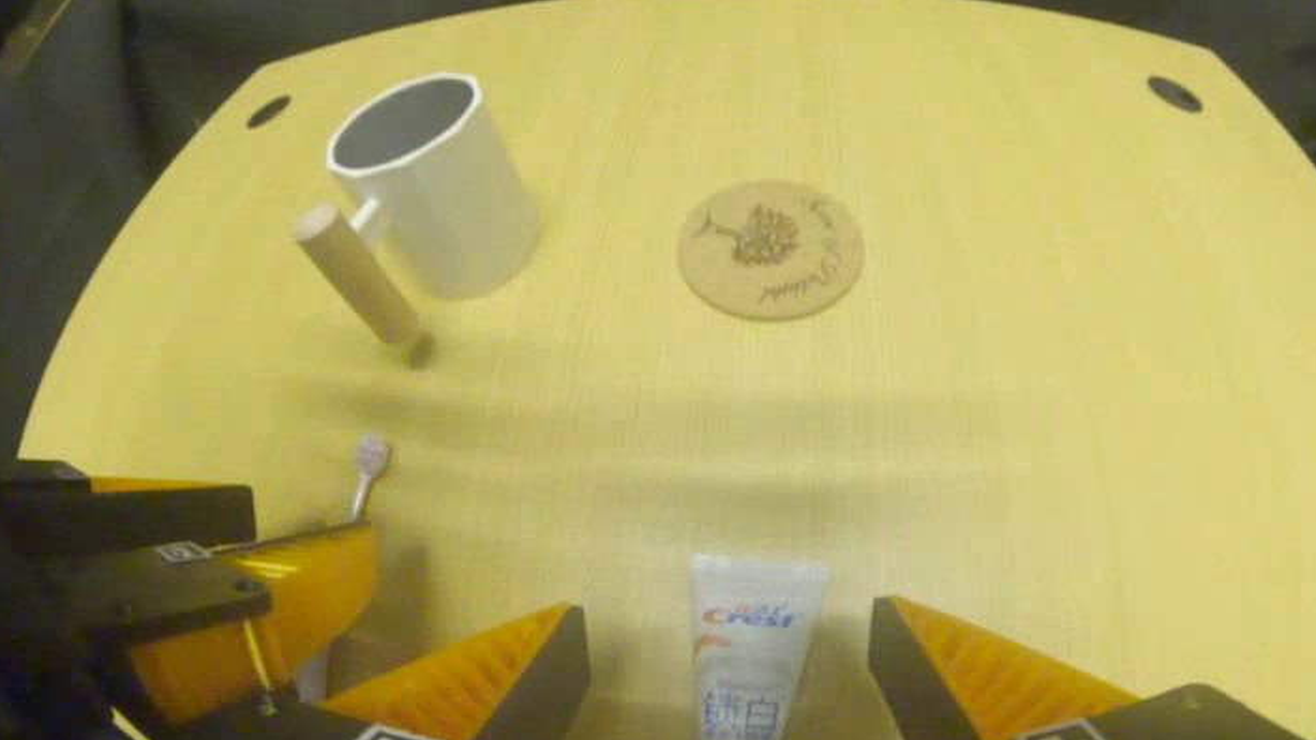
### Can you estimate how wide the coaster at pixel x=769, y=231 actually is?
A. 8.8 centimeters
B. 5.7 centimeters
A. 8.8 centimeters

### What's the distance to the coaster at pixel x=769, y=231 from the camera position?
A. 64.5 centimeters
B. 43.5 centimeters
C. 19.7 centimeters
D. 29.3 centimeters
D. 29.3 centimeters

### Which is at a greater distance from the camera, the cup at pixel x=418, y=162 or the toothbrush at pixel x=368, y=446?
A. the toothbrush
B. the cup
A. the toothbrush

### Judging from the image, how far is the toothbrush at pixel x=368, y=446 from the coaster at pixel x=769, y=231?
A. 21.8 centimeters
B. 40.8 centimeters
A. 21.8 centimeters

